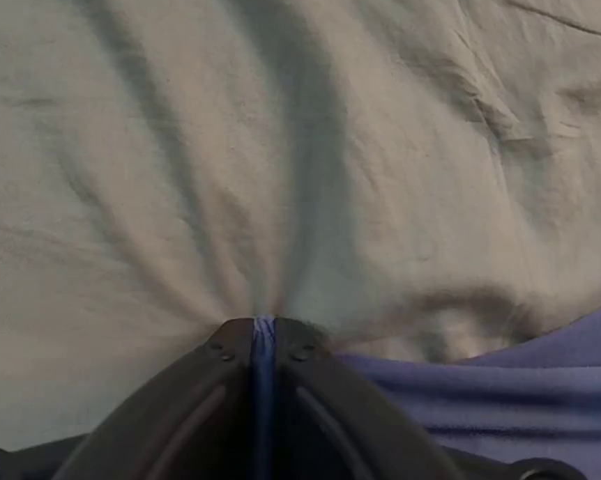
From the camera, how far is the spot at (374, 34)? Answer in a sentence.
The spot at (374, 34) has a depth from the camera of 11.6cm.
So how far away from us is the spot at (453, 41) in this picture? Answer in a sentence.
In this image, the depth of the spot at (453, 41) is roughly 12.1cm.
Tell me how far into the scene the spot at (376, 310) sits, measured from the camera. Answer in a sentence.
From the viewpoint of this photo, the spot at (376, 310) is 11.2cm away.
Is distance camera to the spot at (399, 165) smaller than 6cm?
No
